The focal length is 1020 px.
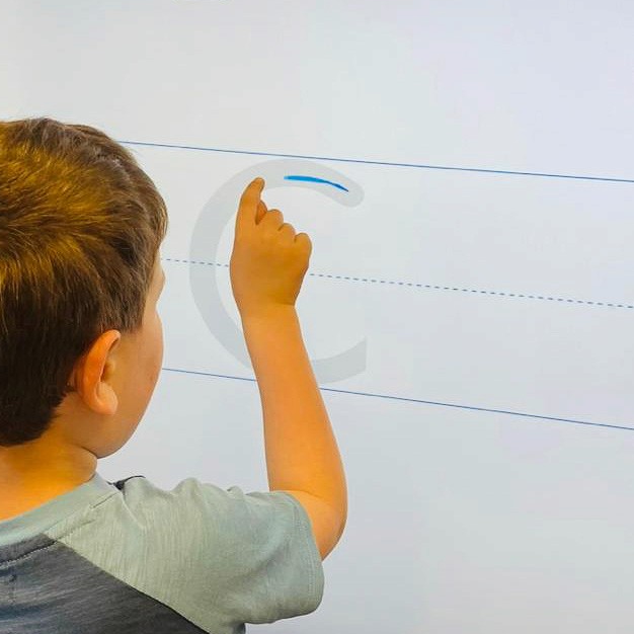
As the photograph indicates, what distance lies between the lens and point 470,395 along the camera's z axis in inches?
28.3

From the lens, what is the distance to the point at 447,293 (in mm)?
699

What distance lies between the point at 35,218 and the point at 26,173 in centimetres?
2

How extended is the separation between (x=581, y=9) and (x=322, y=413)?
11.4 inches

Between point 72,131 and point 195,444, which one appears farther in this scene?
point 195,444

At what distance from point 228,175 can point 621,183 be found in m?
0.27

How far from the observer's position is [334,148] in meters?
0.69

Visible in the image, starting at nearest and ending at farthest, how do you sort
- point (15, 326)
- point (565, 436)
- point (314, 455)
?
1. point (15, 326)
2. point (314, 455)
3. point (565, 436)

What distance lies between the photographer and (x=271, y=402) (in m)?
0.61

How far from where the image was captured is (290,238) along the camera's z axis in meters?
0.61

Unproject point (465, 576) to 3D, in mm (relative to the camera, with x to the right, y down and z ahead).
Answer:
(111, 195, 768)

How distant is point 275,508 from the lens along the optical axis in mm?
545

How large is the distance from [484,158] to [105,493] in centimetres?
33

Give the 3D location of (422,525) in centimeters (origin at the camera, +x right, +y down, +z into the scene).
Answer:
(8, 16, 76)

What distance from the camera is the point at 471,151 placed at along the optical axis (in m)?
0.67

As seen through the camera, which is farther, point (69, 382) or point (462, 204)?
point (462, 204)

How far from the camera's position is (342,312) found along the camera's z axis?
73 cm

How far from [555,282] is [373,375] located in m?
0.15

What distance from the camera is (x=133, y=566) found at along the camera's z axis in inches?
19.3

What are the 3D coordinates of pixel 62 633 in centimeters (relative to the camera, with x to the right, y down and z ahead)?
(-12, 15, 48)

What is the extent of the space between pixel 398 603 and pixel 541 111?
39cm

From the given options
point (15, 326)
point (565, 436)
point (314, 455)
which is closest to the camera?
point (15, 326)

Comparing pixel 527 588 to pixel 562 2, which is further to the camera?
pixel 527 588
